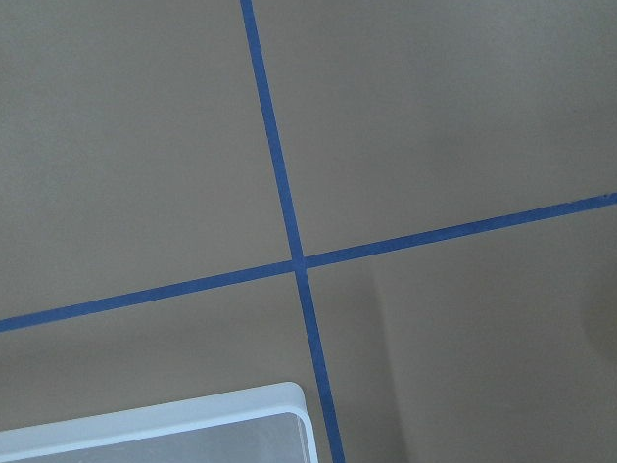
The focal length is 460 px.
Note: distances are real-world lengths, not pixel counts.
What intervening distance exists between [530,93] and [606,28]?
9.0 cm

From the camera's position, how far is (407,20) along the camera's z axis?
39.8cm

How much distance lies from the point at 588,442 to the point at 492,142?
25.9 centimetres

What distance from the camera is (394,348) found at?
1.234ft

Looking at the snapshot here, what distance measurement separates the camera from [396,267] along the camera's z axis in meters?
0.38

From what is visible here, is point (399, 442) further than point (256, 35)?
No

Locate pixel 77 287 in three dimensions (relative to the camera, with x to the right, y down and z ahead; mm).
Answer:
(-195, 47, 384)

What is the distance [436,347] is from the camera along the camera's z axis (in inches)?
14.79

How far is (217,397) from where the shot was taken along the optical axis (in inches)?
14.41

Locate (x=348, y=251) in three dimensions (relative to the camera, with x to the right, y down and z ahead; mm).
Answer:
(33, 17, 383)

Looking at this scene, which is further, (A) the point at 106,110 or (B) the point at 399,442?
(A) the point at 106,110

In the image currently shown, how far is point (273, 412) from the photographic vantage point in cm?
28.2

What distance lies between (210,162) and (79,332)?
17.9 cm

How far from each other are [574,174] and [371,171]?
0.17 metres

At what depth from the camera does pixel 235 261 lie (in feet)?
1.26

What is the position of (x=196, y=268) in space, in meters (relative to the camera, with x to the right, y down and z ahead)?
(-0.094, 0.031, 0.384)

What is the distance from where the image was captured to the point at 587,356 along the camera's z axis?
0.37 m

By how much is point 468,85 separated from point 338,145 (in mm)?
124

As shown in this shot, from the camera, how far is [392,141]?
1.280ft

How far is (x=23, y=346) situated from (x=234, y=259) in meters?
0.19
